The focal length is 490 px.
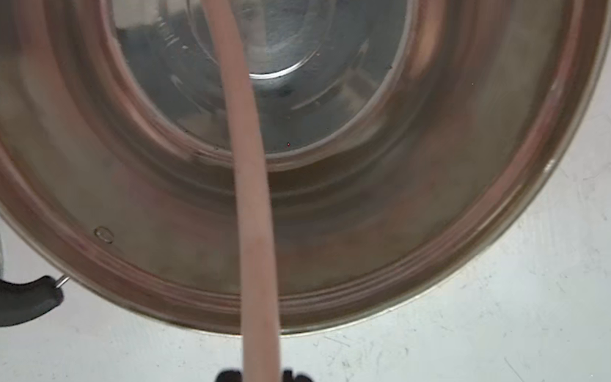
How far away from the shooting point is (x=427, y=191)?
10.00 inches

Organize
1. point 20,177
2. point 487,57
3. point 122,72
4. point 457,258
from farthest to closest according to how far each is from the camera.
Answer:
point 122,72 → point 487,57 → point 457,258 → point 20,177

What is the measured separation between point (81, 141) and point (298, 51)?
140 millimetres

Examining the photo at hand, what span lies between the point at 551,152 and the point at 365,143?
11.7 centimetres

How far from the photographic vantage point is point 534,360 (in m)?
0.39

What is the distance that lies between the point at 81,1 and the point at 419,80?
0.660 feet

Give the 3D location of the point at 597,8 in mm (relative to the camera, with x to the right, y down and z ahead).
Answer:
(117, -70, 201)

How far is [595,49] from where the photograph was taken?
20.3 cm

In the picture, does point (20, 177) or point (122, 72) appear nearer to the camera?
point (20, 177)

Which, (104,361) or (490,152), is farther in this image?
(104,361)

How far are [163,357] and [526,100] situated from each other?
280 mm

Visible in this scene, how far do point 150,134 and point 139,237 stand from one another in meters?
0.08

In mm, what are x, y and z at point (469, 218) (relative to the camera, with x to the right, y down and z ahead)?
(71, 10, 227)

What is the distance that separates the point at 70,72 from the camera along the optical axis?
0.785 feet

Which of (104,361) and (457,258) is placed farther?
(104,361)

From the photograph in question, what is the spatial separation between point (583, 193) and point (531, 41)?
165 mm

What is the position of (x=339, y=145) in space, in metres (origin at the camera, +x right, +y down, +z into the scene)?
(0.021, -0.029, 0.319)

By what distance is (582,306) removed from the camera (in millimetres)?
382

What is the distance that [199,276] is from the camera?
0.739 feet

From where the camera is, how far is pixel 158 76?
29.2 cm

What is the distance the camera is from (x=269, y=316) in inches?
3.72

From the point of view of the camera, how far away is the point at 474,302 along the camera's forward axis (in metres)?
0.37

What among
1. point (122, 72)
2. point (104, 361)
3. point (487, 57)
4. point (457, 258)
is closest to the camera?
point (457, 258)
